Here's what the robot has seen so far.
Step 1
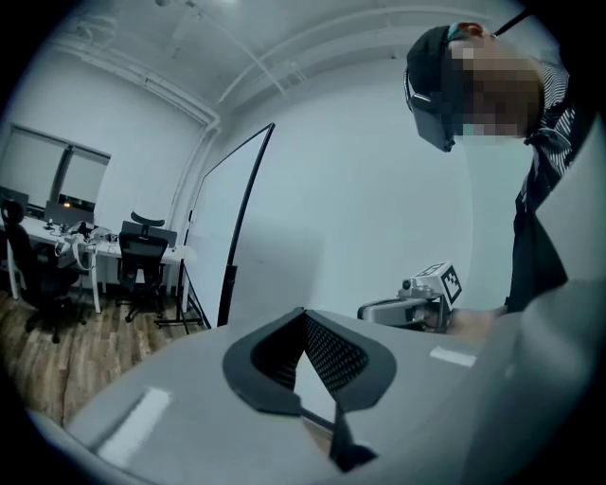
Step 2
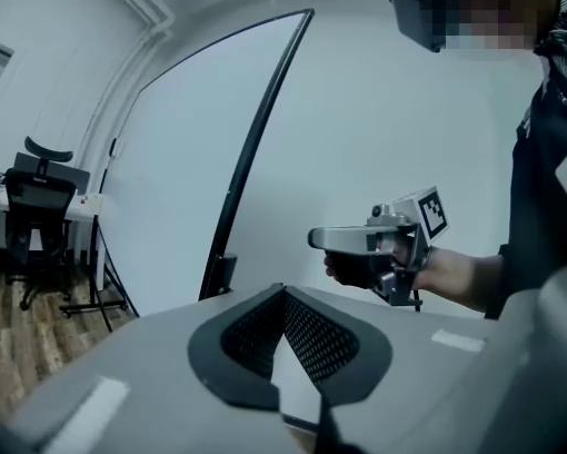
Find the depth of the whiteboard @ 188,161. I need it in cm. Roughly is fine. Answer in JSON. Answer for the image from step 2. {"answer_cm": 97}
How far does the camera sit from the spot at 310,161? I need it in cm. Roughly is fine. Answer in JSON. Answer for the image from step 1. {"answer_cm": 104}
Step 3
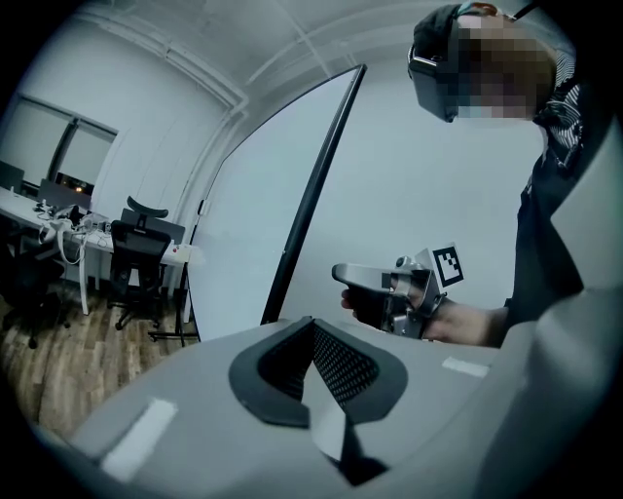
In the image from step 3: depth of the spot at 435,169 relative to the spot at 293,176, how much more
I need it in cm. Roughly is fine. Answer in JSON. {"answer_cm": 30}
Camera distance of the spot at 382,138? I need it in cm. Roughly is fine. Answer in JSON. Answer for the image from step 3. {"answer_cm": 73}
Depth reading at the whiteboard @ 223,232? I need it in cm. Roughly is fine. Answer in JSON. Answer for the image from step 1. {"answer_cm": 53}
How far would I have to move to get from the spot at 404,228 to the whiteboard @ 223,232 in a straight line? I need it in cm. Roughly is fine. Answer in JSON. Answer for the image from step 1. {"answer_cm": 86}
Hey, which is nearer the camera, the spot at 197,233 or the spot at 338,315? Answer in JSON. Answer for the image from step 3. {"answer": "spot at 338,315"}
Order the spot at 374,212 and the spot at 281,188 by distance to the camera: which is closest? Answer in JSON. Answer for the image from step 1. {"answer": "spot at 374,212"}
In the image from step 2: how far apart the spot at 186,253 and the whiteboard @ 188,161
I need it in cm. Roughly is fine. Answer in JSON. {"answer_cm": 59}
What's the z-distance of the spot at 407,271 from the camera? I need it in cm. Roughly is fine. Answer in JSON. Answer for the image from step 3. {"answer_cm": 17}
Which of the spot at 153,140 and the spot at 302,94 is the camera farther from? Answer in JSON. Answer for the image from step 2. {"answer": "spot at 153,140"}
